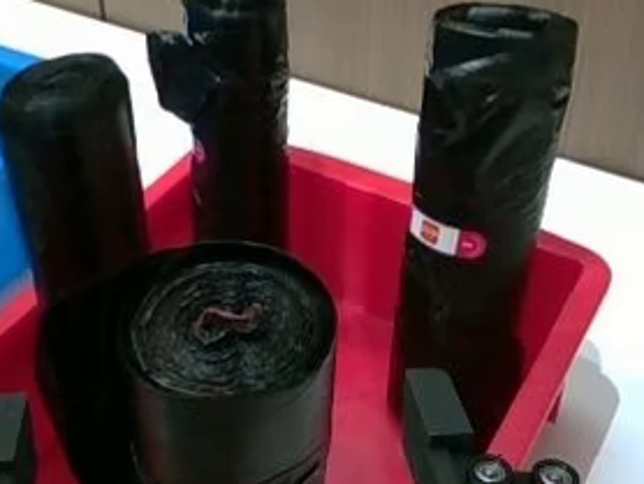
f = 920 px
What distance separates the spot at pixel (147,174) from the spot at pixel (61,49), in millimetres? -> Around 162 mm.
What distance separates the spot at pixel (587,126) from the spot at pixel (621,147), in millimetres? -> Around 21 mm.
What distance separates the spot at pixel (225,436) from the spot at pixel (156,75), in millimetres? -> Around 193 mm.
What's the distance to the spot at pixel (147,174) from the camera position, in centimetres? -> It's roughly 51.7 cm from the lens.
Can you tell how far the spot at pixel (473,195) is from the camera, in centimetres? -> The depth is 30.9 cm.
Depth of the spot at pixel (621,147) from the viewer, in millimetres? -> That's 509 mm.
